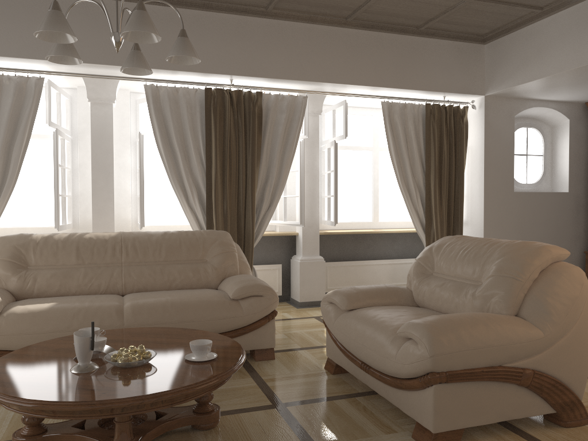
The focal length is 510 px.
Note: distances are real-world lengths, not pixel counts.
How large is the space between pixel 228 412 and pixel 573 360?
1.78m

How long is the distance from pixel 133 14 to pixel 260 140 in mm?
2829

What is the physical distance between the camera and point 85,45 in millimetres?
4275

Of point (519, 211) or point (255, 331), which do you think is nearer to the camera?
point (255, 331)

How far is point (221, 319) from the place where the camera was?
347 cm

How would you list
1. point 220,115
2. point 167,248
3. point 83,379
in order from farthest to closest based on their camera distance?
point 220,115 > point 167,248 > point 83,379

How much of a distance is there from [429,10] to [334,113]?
1494mm

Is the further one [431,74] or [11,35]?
[431,74]

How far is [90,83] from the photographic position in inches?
187

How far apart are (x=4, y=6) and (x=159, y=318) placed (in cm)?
285

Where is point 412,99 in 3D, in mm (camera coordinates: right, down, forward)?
(1264, -1288, 5427)

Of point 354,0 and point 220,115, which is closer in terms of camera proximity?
point 354,0

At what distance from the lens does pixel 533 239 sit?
5.87 meters

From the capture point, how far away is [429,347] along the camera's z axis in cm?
226

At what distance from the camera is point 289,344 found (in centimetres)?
403

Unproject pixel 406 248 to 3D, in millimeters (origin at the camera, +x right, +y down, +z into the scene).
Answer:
(1402, 348, 6361)

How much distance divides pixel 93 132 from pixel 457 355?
392 centimetres

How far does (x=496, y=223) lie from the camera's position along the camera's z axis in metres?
5.70

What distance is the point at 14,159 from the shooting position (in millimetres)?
4276

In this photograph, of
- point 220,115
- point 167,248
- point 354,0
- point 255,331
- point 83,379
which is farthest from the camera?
point 220,115

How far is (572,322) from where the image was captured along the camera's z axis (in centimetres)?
253

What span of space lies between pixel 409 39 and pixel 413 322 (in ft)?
12.2

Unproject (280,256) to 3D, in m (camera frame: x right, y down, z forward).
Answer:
(-0.15, 0.41, 5.83)
